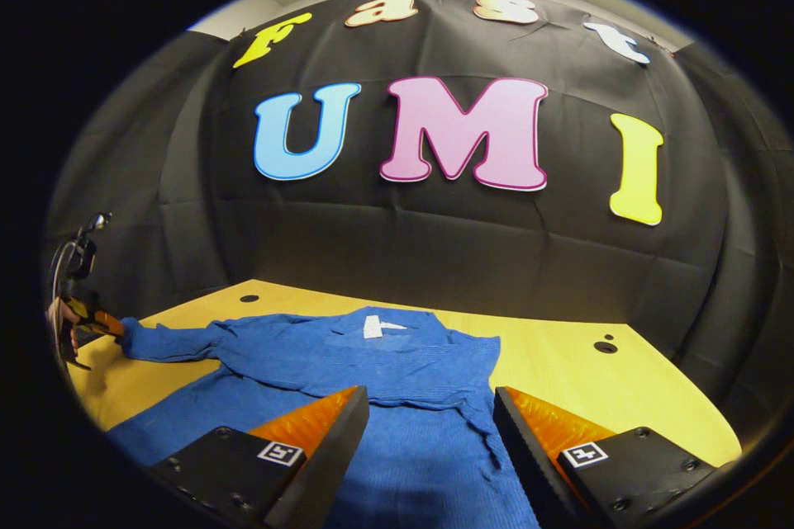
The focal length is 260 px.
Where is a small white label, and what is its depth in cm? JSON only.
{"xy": [375, 326], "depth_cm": 48.5}
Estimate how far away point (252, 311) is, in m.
0.495
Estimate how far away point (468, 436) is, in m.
0.231
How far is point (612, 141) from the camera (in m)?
0.400
